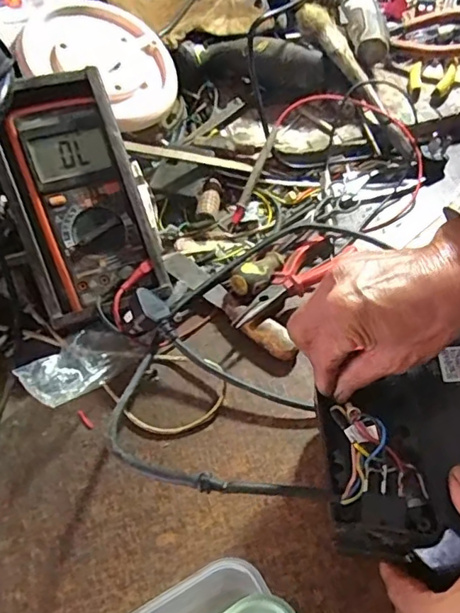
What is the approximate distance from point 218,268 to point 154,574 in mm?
288

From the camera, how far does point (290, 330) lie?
350 mm

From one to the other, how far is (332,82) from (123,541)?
529 mm

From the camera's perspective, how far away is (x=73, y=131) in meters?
0.49

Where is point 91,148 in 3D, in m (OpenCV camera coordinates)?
(-0.111, -0.128, 0.488)

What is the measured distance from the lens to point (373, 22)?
626mm

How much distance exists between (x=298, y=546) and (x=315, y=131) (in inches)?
17.55

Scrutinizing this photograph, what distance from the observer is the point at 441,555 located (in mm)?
293

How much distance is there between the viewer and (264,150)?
576 mm

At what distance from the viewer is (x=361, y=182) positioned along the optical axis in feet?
1.93

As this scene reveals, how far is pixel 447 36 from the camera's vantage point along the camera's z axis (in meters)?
0.65

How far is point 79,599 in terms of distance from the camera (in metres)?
0.36

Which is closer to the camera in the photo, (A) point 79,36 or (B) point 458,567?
(B) point 458,567

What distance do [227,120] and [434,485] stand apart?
0.47 metres

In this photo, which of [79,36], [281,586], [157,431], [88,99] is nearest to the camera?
[281,586]

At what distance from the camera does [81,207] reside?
48.5 centimetres

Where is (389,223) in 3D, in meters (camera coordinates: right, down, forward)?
(0.175, -0.083, 0.559)

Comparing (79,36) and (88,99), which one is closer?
(88,99)

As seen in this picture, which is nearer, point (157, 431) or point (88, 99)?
point (157, 431)

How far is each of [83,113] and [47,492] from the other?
31.4 cm

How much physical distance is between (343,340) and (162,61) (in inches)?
17.29

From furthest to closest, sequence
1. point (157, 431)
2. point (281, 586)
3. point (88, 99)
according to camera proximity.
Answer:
point (88, 99), point (157, 431), point (281, 586)

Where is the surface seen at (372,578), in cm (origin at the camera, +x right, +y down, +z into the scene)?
(10.4, 19.6, 34.4)
